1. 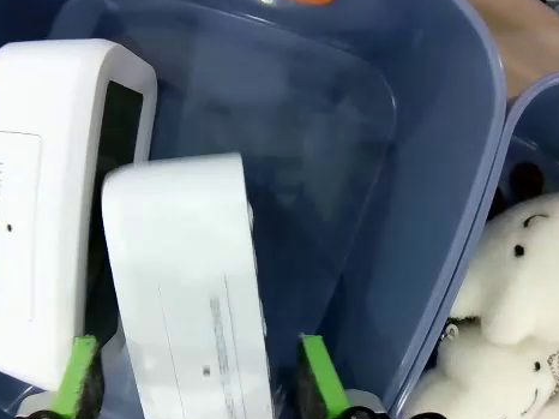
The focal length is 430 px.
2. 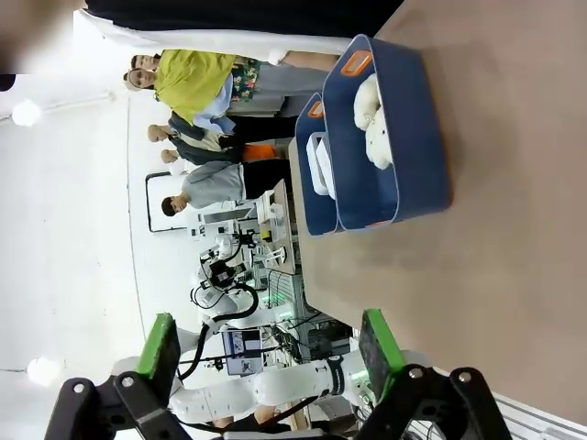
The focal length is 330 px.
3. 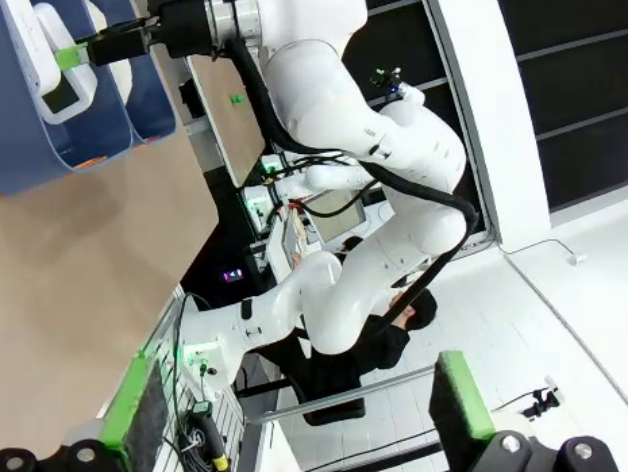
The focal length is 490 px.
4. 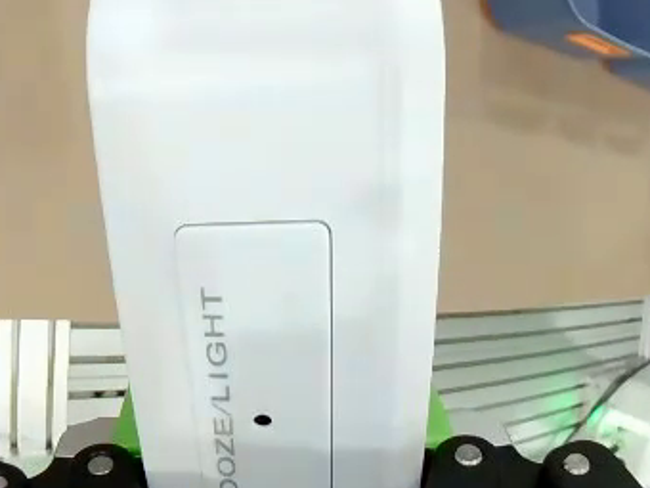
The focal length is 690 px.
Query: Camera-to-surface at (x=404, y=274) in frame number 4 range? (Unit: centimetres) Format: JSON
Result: {"estimate_cm": 9.0}
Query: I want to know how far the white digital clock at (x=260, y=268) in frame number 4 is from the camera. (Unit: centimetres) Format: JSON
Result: {"estimate_cm": 8.8}
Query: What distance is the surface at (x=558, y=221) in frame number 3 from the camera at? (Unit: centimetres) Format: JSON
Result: {"estimate_cm": 431.7}
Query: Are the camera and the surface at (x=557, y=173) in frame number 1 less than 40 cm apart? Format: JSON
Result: {"estimate": true}
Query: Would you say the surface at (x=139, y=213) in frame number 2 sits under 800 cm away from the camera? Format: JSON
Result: {"estimate": true}
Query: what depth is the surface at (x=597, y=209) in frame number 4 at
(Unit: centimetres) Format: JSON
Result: {"estimate_cm": 70.5}
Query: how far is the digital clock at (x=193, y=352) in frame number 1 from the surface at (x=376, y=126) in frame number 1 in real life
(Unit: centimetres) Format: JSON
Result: {"estimate_cm": 13.0}
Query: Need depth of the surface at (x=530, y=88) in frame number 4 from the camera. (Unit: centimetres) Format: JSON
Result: {"estimate_cm": 62.6}
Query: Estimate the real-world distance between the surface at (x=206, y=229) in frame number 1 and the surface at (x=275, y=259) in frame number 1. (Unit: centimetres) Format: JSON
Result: {"estimate_cm": 7.8}
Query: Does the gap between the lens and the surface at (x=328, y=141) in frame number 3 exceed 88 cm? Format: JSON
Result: {"estimate": false}
